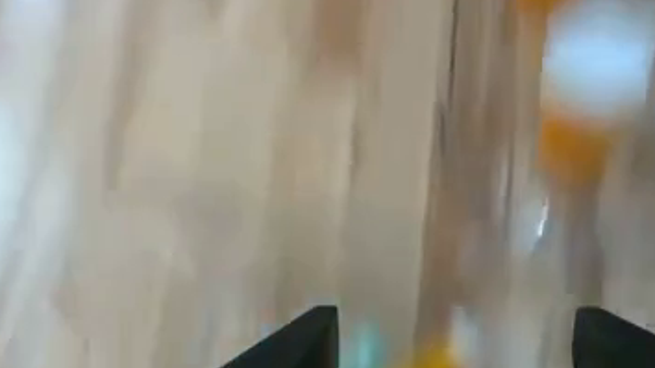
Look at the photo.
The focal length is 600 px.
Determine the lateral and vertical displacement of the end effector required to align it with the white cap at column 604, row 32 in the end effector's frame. Right: 6.4 cm / up: 4.9 cm.
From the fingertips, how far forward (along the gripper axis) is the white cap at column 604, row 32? 15.1 cm.
